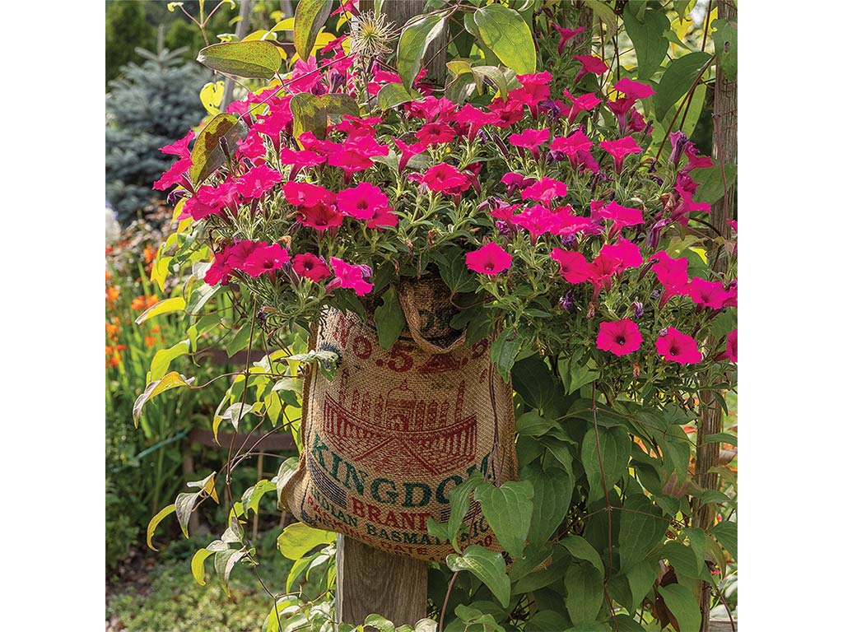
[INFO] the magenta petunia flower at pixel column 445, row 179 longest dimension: 5 centimeters
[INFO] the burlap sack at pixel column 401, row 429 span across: 27 centimeters
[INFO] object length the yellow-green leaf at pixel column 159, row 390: 8 centimeters
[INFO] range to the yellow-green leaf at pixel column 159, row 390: 182 centimeters
